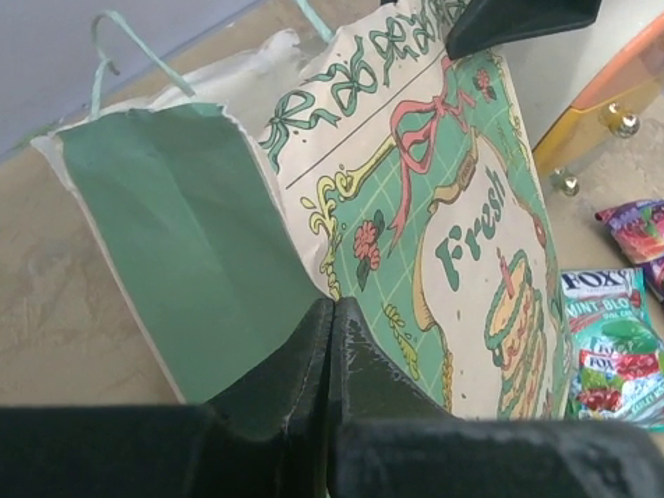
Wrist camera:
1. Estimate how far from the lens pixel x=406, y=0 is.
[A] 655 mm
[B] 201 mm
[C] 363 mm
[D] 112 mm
B
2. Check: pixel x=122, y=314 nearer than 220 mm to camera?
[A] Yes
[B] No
B
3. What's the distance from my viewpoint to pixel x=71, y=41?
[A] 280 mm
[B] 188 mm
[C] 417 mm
C
